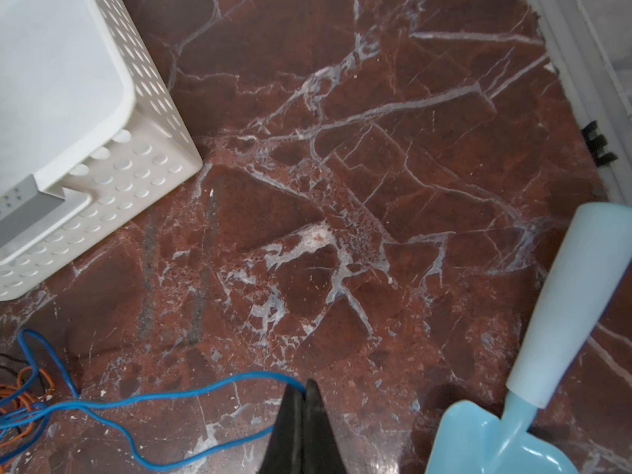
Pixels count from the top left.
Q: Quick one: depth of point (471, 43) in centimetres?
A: 19
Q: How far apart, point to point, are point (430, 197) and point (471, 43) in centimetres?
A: 11
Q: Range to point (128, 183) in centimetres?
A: 17
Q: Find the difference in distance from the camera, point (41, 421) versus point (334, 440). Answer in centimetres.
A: 12
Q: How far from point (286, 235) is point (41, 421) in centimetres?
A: 23
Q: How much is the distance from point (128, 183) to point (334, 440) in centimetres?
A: 18
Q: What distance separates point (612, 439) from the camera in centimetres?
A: 15
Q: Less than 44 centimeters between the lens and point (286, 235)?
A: yes
